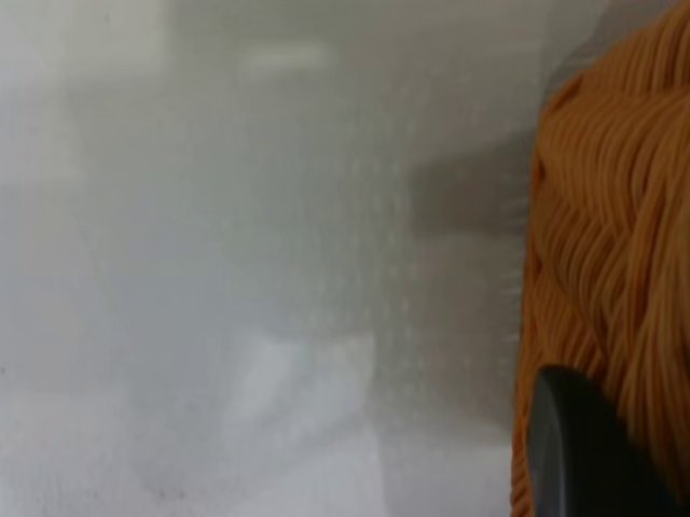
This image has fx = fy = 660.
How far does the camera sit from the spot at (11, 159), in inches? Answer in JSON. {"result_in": 6.0}
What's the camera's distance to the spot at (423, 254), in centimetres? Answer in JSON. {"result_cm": 18.7}
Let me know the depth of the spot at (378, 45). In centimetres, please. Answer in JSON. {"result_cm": 16.2}
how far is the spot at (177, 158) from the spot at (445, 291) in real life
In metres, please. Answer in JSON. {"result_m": 0.084}
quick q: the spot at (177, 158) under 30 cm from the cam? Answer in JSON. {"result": true}
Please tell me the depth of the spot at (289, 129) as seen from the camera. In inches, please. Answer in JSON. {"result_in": 6.5}
